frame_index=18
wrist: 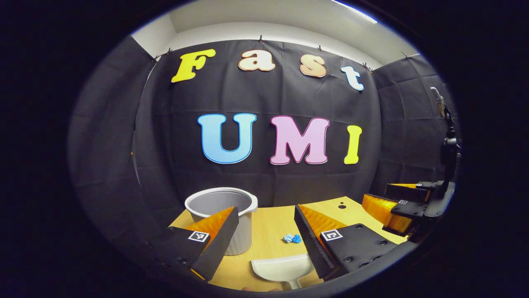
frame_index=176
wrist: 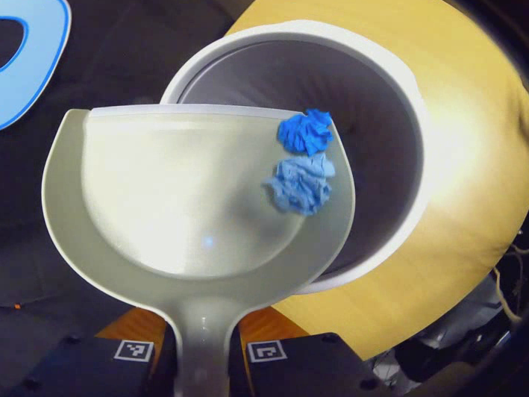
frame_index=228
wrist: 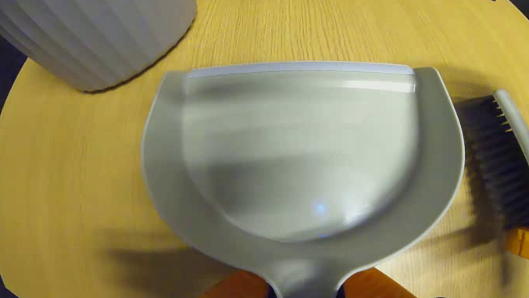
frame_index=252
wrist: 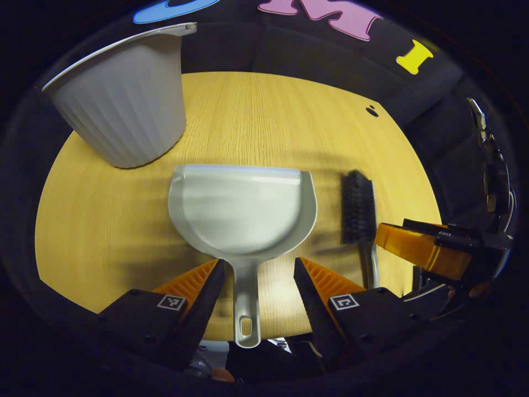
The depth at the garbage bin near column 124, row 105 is 10.1 cm.
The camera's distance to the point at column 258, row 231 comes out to 20.8 cm.
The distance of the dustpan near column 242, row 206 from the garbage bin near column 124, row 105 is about 18.9 cm.
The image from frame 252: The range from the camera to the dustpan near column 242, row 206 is 21.6 cm.
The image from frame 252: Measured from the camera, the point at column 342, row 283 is 9.5 cm away.
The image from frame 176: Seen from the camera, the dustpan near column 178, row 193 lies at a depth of 14.4 cm.
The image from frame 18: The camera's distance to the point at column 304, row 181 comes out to 64.8 cm.
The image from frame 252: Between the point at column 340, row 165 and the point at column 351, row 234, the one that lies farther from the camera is the point at column 340, row 165.
